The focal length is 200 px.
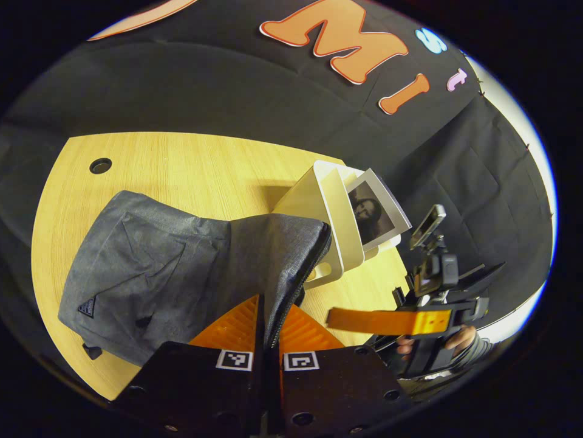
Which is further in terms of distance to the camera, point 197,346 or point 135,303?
point 135,303

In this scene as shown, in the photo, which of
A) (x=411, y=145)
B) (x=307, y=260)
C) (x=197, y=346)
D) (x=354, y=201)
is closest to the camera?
(x=197, y=346)

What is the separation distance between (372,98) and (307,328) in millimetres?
773

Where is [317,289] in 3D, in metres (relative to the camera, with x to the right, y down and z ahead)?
(0.070, 0.197, 0.454)

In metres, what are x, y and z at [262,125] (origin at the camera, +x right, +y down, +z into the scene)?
(-0.084, -0.344, 0.560)

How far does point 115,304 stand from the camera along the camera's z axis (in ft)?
0.558

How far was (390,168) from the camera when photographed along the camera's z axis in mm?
1124

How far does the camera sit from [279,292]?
4.27 inches

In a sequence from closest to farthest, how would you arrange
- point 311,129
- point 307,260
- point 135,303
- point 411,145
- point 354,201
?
1. point 307,260
2. point 135,303
3. point 354,201
4. point 311,129
5. point 411,145

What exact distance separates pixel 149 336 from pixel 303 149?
84.9cm

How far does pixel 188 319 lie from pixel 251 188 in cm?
38.6

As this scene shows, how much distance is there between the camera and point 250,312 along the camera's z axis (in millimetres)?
106

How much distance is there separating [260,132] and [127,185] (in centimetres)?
45.5

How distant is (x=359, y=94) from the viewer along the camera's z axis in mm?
501

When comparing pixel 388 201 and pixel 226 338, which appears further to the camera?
pixel 388 201

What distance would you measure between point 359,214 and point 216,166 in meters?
0.386

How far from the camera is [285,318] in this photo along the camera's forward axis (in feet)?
0.320

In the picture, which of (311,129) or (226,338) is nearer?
(226,338)

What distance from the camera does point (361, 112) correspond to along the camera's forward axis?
0.608 meters

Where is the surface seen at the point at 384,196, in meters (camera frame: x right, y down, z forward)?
(0.204, -0.054, 0.387)

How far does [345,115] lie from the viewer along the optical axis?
2.006 feet

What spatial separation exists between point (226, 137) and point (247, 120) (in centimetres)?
9.8

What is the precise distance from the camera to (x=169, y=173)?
1.249 ft
